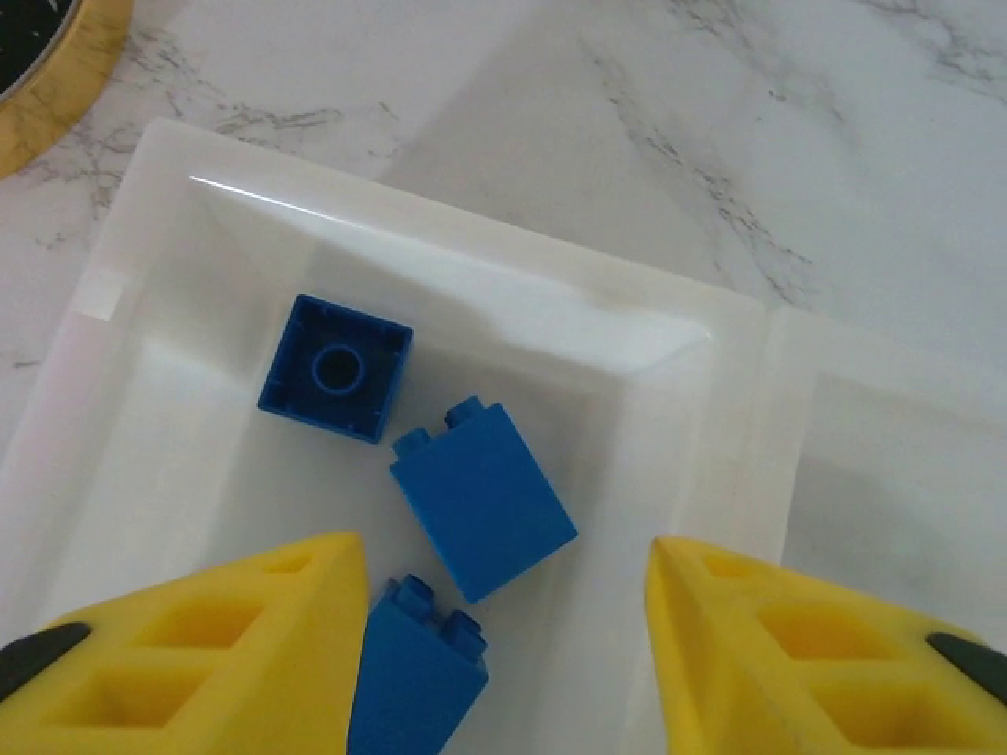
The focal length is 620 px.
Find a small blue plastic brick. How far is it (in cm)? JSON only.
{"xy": [334, 378], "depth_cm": 16.4}
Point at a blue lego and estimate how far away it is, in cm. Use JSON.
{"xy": [420, 677], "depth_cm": 14.1}
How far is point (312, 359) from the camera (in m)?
0.16
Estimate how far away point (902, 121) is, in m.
0.22
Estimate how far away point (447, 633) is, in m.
0.15
